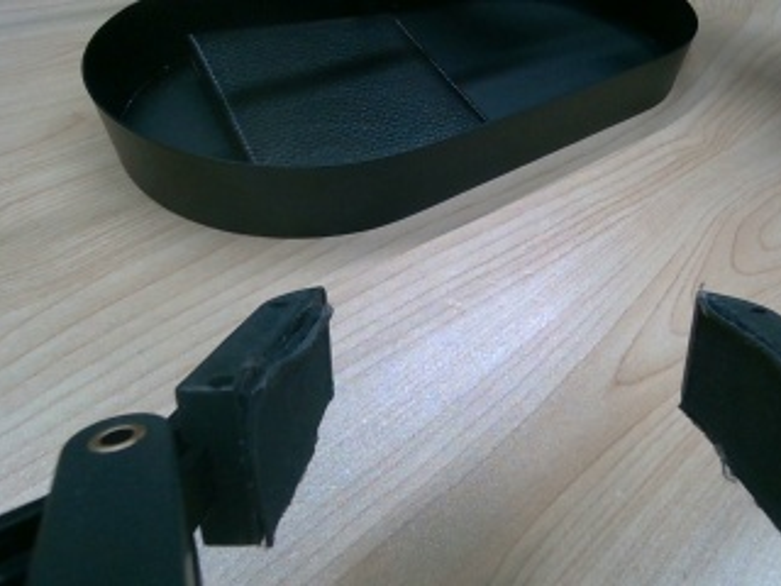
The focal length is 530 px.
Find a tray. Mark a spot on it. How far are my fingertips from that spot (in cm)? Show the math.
Where the fingertips would meet: at (505, 323), depth ≈ 11.2 cm
Tray: at (342, 194), depth ≈ 17.4 cm
Ahead = object depth − fingertip depth = 17.4 − 11.2 = 6.2 cm
Right of the fingertips ≈ -4.7 cm
Down from the fingertips ≈ -3.9 cm
Distance = √(ahead² + right² + down²) = √(6.2² + (-4.7)² + (-3.9)²) = 8.7 cm
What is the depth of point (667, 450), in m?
0.145
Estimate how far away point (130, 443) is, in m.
0.062
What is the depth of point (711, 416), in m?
0.088
